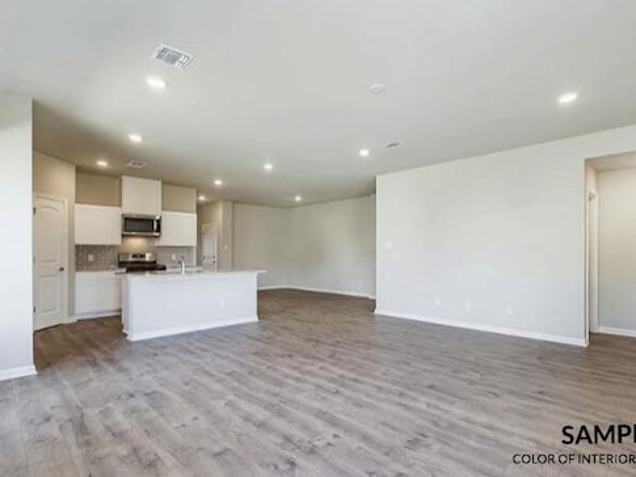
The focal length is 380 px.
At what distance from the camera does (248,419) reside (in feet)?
9.43

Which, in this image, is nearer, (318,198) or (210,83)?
(210,83)

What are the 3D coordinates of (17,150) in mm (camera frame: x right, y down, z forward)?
(-3035, -893, 3718)

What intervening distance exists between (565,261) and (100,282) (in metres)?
7.57

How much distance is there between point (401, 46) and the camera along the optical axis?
2.78 meters

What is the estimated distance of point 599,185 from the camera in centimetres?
606

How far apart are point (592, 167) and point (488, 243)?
171cm

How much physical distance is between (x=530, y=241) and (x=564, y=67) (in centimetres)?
301

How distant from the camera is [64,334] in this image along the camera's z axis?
5528 millimetres

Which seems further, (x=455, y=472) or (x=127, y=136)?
(x=127, y=136)

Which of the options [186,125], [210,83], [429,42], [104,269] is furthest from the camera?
[104,269]

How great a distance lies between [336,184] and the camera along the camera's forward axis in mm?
8414

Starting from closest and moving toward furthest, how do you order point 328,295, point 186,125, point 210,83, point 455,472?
point 455,472 < point 210,83 < point 186,125 < point 328,295

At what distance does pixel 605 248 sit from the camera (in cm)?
601

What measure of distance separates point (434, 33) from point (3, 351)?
4760 millimetres

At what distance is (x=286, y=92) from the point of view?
3567mm

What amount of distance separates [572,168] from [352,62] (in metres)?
3.85

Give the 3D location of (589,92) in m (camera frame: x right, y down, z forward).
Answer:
(2.55, -1.38, 3.70)

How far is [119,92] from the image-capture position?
3.55 metres

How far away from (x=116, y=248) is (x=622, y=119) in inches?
332

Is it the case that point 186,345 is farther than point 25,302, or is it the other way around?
point 186,345

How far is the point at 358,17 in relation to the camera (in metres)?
2.42

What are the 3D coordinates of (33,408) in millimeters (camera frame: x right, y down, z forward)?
(-2326, 1386, 3012)
